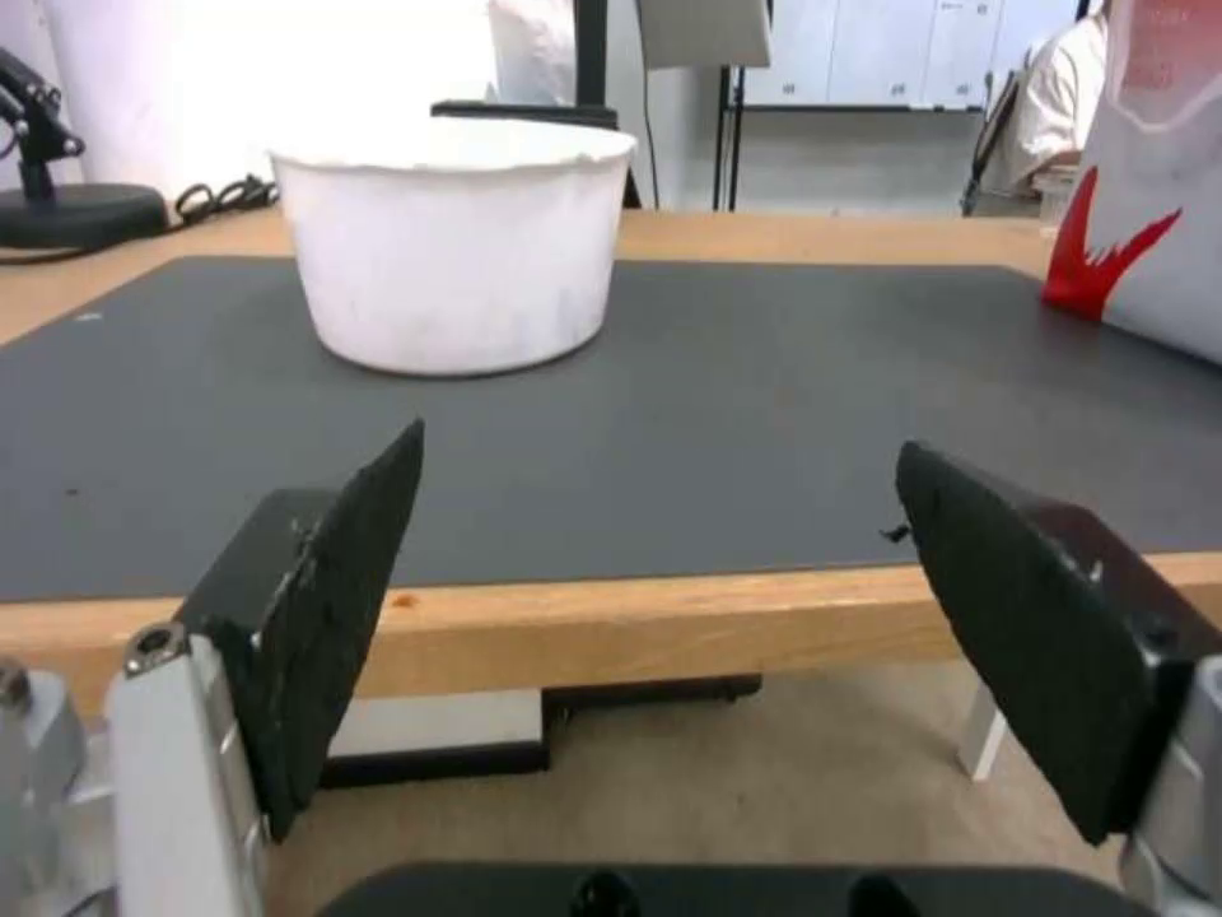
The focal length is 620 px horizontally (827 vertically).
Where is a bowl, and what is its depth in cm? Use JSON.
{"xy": [452, 243], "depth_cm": 32.2}
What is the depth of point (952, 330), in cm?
46.1
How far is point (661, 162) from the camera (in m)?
2.82
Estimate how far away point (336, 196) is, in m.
0.31
